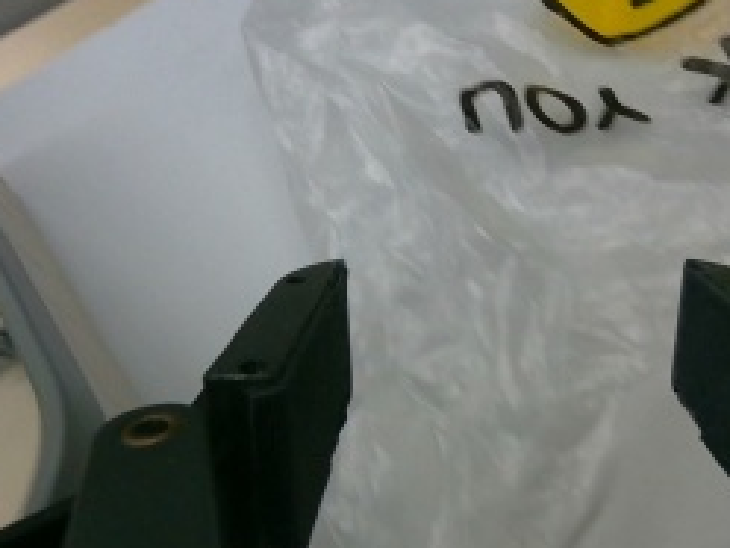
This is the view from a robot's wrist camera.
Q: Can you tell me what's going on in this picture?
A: Two dark gripper jaws are held open over a crinkled whitish plastic bag with black lettering and part of a yellow design, lying on a pale surface.
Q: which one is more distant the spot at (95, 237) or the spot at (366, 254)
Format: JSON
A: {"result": "spot at (95, 237)"}
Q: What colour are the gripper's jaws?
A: The gripper's jaws are black.
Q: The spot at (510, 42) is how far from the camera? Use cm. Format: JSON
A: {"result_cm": 27.5}
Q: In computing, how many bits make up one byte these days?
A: Eight bits
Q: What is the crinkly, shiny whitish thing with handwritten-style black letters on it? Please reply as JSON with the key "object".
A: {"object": "plastic bag"}
